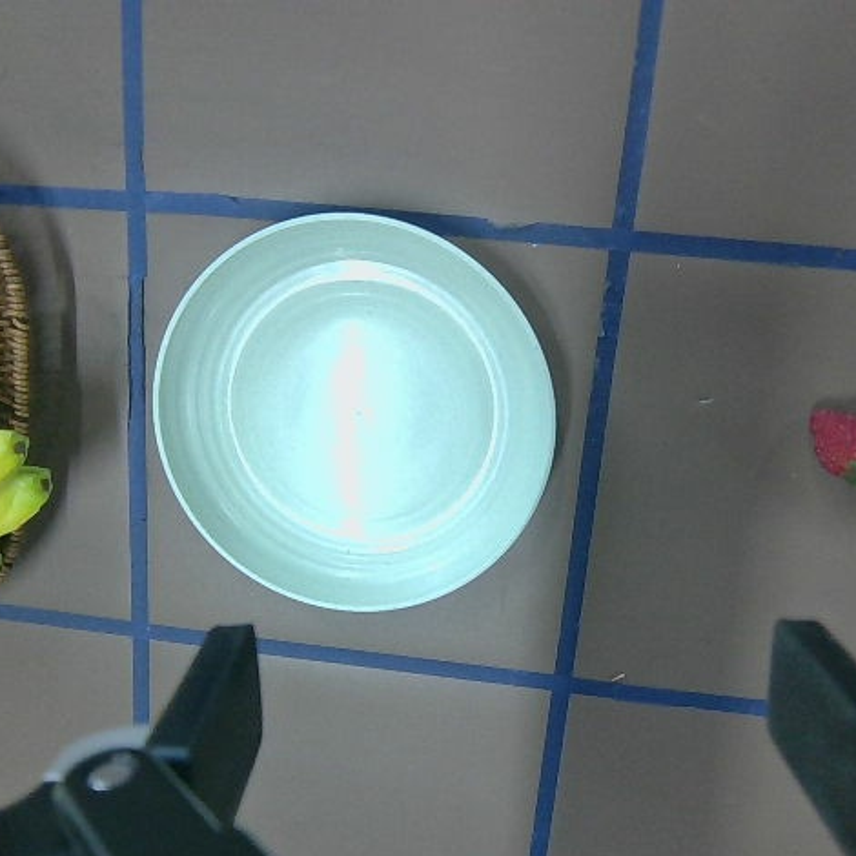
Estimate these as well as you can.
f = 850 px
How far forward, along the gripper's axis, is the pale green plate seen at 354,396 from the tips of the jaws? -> 273 millimeters.
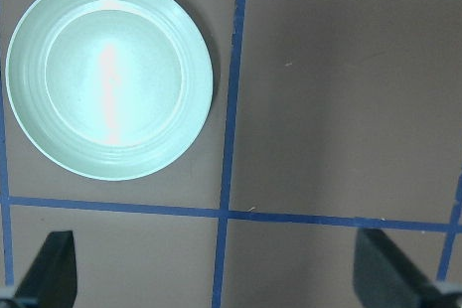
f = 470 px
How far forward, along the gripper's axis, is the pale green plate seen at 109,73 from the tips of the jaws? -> 306 millimeters.
